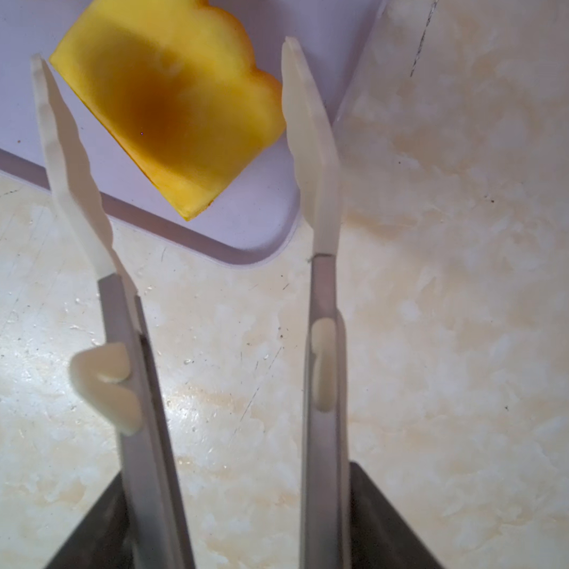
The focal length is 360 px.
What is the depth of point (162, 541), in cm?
7.4
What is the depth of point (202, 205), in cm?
18.4
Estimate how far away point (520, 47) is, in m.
0.224
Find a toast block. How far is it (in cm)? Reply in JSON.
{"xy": [175, 103], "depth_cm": 17.1}
